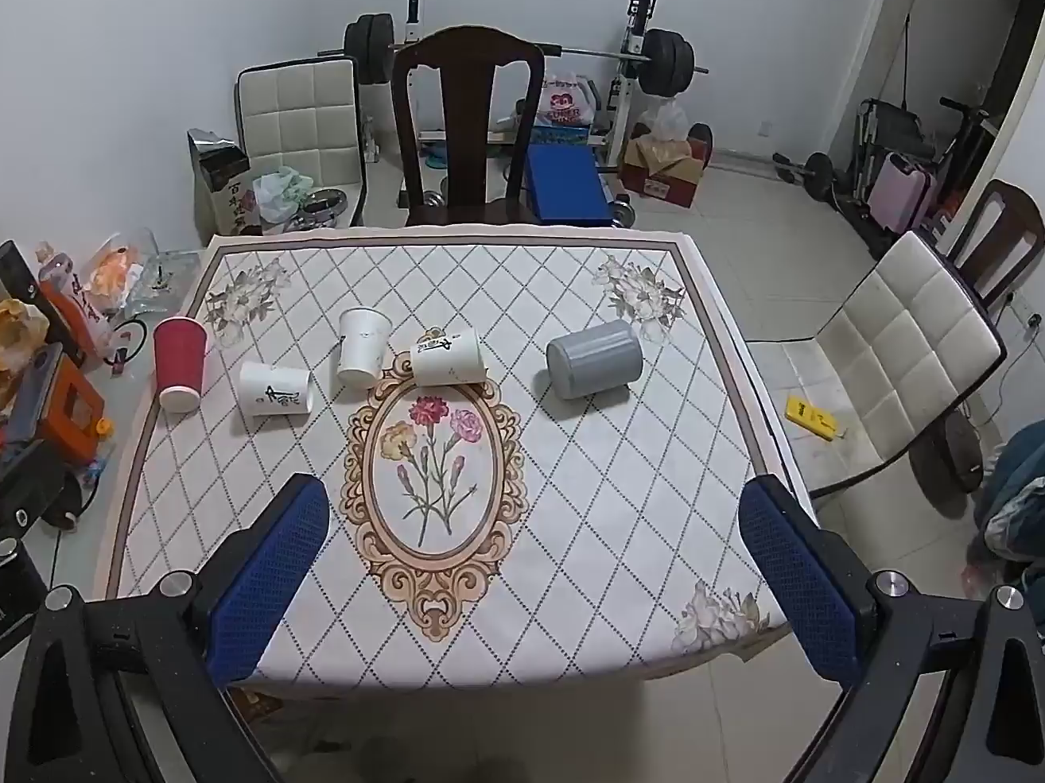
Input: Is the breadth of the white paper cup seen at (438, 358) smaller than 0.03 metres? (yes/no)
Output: No
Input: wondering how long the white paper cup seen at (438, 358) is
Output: Judging from the image, the white paper cup seen at (438, 358) is about 0.094 metres long.
